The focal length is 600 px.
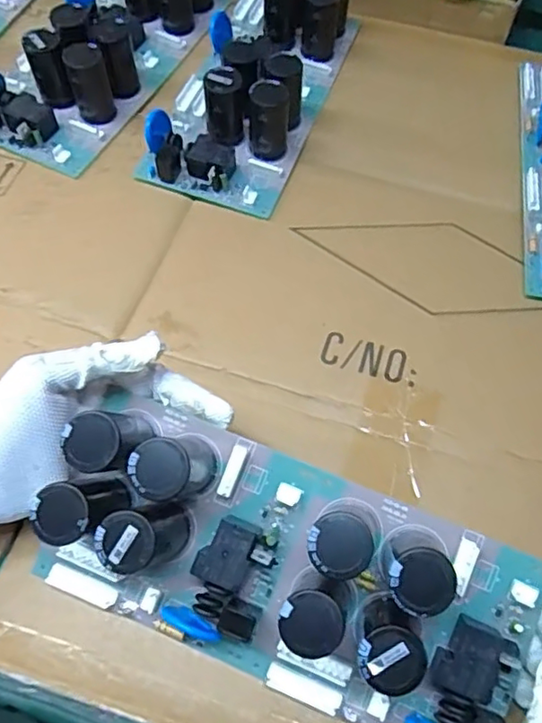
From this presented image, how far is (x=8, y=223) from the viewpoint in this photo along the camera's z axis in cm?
46.2

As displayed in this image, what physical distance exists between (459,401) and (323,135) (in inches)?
10.26

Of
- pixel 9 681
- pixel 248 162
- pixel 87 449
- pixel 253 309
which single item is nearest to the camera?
pixel 87 449

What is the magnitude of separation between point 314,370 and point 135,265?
0.508 ft

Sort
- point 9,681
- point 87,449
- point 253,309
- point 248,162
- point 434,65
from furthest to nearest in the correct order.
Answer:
point 434,65 > point 248,162 > point 253,309 > point 9,681 > point 87,449

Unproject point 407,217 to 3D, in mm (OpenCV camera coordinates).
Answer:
(109, -113, 468)

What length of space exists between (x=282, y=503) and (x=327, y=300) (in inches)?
6.47

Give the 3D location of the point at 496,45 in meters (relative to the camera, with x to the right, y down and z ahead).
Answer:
(0.214, -0.299, 0.559)

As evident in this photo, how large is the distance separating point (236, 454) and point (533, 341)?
225 millimetres

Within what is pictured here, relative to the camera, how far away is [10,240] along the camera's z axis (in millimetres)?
453

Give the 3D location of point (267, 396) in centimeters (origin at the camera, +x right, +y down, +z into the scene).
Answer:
(-0.1, 2.3, 39.1)

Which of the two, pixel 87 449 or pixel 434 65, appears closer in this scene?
pixel 87 449

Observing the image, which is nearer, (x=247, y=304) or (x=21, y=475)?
(x=21, y=475)

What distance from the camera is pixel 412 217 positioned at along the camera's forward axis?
18.43 inches

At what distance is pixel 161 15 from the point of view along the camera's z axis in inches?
21.78

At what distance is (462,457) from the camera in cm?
37.2

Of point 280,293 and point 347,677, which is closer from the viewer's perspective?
point 347,677

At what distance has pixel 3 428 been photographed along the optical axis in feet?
0.98

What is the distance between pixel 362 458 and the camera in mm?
375

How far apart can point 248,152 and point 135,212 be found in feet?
0.34

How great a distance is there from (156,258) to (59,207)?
91mm

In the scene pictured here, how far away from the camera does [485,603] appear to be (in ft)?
0.97

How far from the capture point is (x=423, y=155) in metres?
0.50
